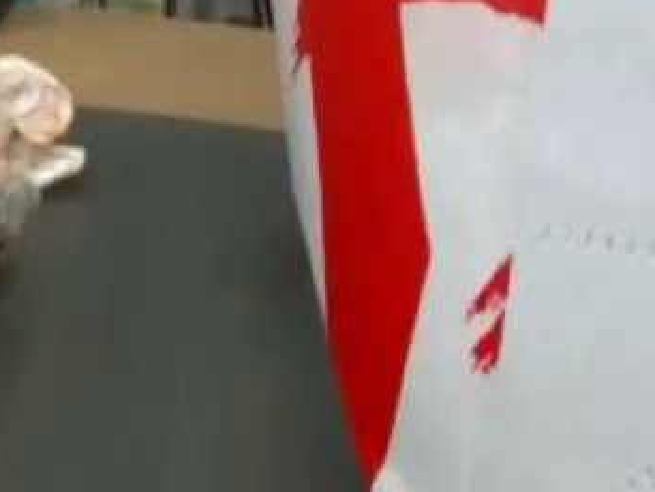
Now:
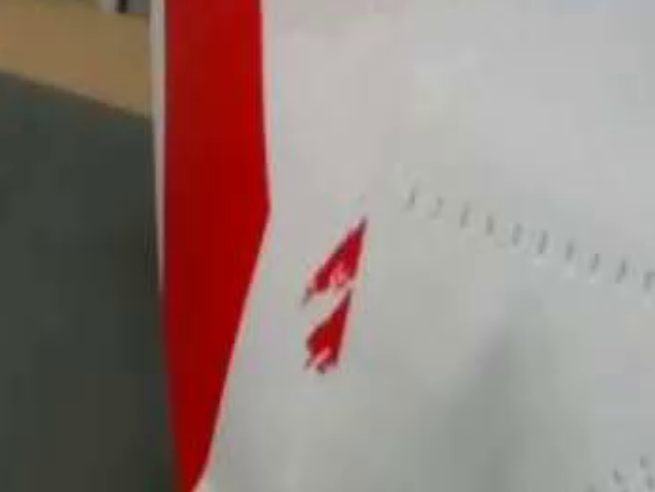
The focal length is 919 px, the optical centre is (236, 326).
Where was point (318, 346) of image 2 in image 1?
[481, 353]
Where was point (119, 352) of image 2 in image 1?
[269, 356]
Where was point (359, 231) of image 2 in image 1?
[507, 263]
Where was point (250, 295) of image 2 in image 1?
[417, 318]
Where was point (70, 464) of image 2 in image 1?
[253, 463]
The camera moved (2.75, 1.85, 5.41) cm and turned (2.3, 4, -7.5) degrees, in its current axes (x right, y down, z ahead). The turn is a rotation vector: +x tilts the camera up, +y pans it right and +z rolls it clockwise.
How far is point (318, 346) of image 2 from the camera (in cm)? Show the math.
Same point in image 1: (481, 353)
Lens distortion: small
Corrected for the turn = (481, 353) rotated by (-2.3, -4, 7.5) degrees = (406, 416)
Disparity in x = 406 - 318 = 88 px
Pixels from centre = 406 - 236 = 170 px
Depth = (focal length × move right - pixels from centre × move ahead) / disparity = (919 × 2.75 - 170 × 5.41) / 88 = (2527.25 - 919.7) / 88 = 1607.55 / 88 = 18.3 cm
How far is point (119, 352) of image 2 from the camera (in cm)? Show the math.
Same point in image 1: (269, 356)
Lens distortion: small, but non-square pixels can throw off triangulation
Estimated depth ≈ 33.5 cm
